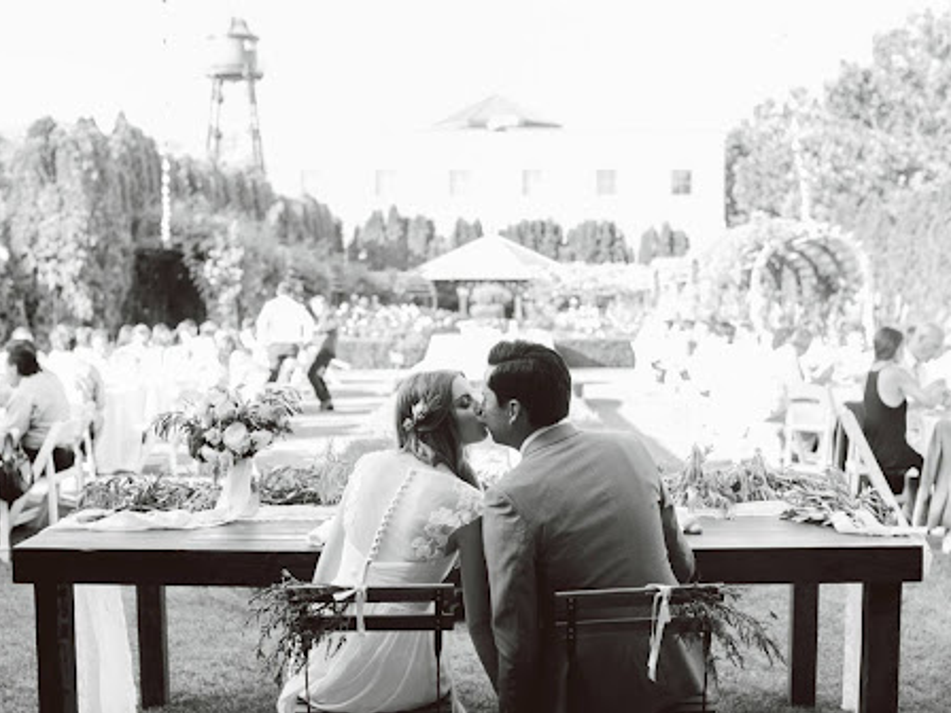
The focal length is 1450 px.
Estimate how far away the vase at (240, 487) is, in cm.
460.2
